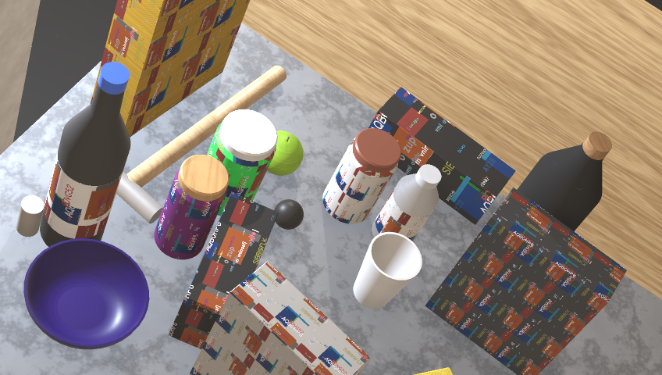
estimated depth of the bowl seen at column 86, row 294: 5 ft
the bottle seen at column 89, row 164 distance from viewpoint: 4 ft
the hammer seen at column 188, row 143 depth (from camera): 5 ft
the spot at pixel column 416, row 265 z distance from camera: 5 ft
